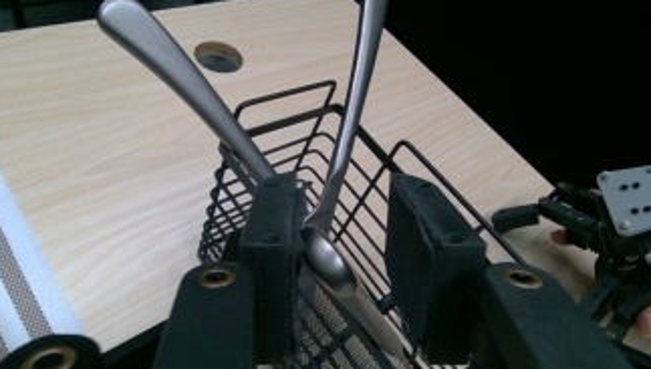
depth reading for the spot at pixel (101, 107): 35.3cm
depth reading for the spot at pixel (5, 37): 36.5cm
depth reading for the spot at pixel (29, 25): 122.5cm
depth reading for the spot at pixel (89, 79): 36.8cm
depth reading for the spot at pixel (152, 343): 6.4cm
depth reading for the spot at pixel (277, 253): 7.5cm
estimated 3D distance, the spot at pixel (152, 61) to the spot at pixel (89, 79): 24.4cm
